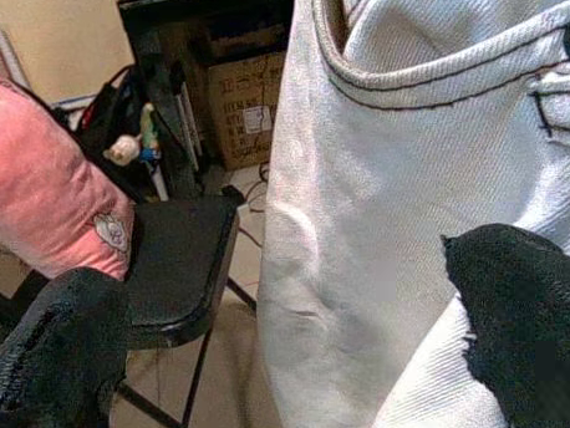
### Checking: how far is the point at column 551, row 235 from my camera right now (inches)?
4.1

### what is distance between the point at column 554, row 154 and the point at column 551, row 235
Give it in inches.
0.6

### distance from camera to the point at column 483, row 362 (inches)?
3.7

